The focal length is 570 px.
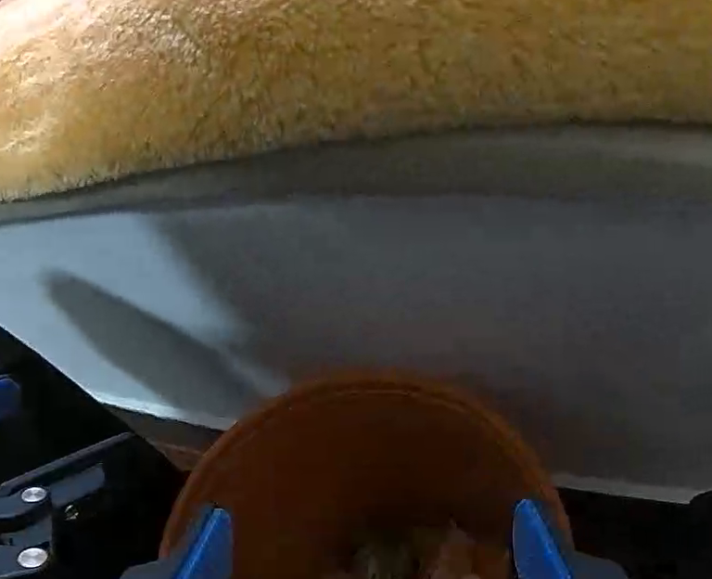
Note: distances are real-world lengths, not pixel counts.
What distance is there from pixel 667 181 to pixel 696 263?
5.5 cm

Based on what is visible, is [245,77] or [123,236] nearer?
[245,77]

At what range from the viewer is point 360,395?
330 millimetres

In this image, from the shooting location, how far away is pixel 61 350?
517mm

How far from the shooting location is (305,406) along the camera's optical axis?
0.336 metres

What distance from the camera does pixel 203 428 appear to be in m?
0.574

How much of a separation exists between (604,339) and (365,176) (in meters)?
0.137

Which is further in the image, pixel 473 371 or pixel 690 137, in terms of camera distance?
pixel 473 371

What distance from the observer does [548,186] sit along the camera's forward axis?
16.3 centimetres

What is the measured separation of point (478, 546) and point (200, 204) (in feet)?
1.031

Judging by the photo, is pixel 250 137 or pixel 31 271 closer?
pixel 250 137

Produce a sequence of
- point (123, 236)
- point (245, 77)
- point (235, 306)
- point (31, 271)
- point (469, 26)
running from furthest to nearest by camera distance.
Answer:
point (31, 271)
point (235, 306)
point (123, 236)
point (245, 77)
point (469, 26)

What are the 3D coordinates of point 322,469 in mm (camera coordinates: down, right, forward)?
(121, -23, 371)

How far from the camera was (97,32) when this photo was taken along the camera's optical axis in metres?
0.165

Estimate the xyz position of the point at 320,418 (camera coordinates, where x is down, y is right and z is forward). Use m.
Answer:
(0.078, -0.022, 0.343)

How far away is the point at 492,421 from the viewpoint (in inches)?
11.45

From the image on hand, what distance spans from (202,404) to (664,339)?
41.5 centimetres

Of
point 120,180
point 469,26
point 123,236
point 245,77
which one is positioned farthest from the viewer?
point 123,236

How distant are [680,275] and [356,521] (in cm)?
31.4

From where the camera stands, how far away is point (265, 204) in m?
0.236

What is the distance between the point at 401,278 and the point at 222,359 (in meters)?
0.201

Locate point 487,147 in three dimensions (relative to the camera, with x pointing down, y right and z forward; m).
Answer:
(-0.040, 0.036, 0.153)

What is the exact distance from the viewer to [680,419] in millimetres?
276
